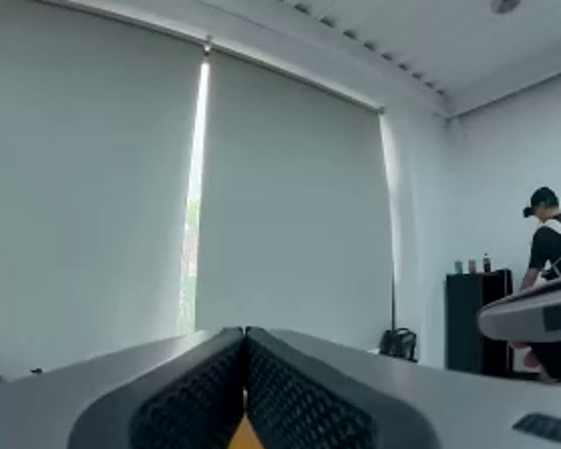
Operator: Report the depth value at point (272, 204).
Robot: 1.91 meters.
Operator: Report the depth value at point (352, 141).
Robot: 2.42 meters.
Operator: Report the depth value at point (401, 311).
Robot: 2.41 meters.
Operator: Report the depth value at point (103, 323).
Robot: 1.30 meters.
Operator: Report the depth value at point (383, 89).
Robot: 2.50 meters.
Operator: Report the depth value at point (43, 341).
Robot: 1.13 meters.
